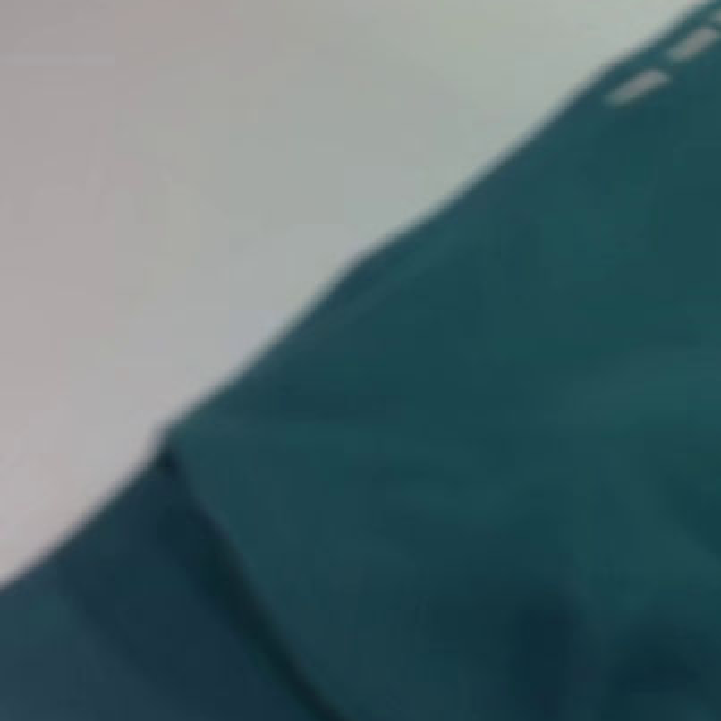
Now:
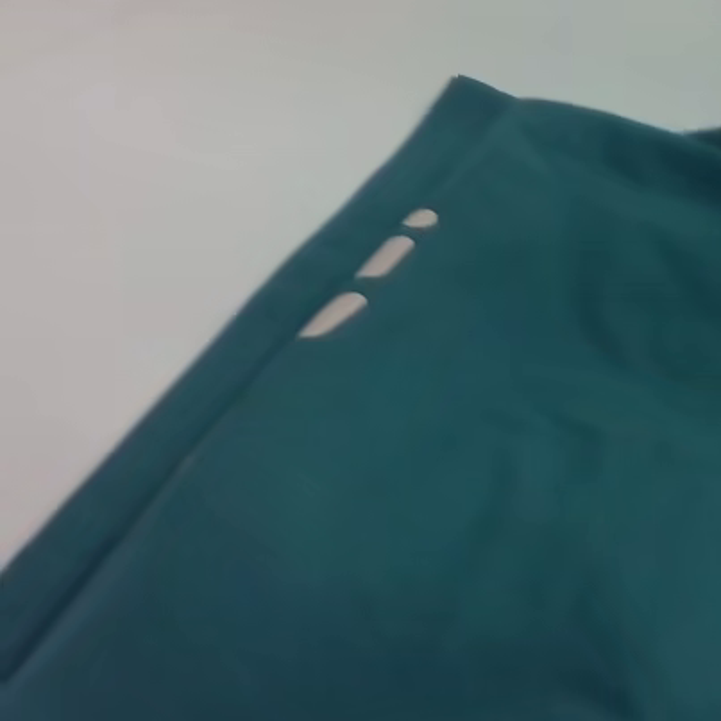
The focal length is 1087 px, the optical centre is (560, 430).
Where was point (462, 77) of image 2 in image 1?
out of view
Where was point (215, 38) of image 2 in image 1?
out of view
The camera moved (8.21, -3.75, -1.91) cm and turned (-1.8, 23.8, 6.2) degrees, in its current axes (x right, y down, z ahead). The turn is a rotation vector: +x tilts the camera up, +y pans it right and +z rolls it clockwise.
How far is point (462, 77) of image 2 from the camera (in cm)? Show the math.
Match in image 1: out of view, so can't triangulate
Depth ~ 58.0 cm
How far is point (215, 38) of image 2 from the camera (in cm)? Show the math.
Match in image 1: out of view, so can't triangulate
Depth ~ 56.7 cm
